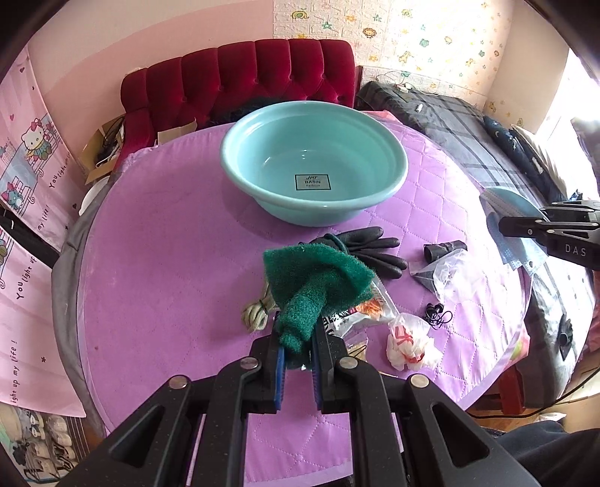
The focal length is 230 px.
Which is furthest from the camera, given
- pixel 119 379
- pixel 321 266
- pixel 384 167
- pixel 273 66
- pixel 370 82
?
pixel 370 82

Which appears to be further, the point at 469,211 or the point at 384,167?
the point at 469,211

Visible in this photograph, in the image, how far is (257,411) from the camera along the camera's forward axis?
0.066 m

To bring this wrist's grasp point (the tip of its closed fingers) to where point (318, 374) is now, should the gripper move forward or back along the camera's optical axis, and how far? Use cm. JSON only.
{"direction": "back", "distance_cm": 5.4}

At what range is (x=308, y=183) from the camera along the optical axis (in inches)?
14.95

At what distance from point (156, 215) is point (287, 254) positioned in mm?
335

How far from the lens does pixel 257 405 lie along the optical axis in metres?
0.066

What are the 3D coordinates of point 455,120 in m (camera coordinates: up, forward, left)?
(0.916, 1.035, -1.051)

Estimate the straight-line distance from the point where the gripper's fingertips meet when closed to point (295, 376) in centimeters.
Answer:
15.5

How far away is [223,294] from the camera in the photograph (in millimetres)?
290

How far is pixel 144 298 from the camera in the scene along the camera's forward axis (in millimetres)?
277

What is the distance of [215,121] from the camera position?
2.952 ft

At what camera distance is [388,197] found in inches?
9.88

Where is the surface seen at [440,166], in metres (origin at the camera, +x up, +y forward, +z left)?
(0.210, 0.414, -0.326)

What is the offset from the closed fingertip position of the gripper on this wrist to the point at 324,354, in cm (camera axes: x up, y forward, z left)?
(-0.2, -4.7, -1.1)

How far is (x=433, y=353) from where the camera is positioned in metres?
0.227

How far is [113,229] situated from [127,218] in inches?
1.33

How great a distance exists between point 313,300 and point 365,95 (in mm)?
1559

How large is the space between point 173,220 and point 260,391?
0.347 meters

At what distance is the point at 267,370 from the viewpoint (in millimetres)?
77

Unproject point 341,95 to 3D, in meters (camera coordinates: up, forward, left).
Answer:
(0.920, 1.035, -0.255)

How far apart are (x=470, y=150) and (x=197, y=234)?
133.7cm

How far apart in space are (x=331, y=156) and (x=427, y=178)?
0.204m

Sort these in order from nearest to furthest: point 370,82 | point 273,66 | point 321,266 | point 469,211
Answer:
point 321,266
point 469,211
point 273,66
point 370,82

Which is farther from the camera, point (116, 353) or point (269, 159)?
point (269, 159)

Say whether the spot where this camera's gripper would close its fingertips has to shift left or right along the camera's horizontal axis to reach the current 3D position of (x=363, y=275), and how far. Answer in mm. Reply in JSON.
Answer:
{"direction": "right", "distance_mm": 35}
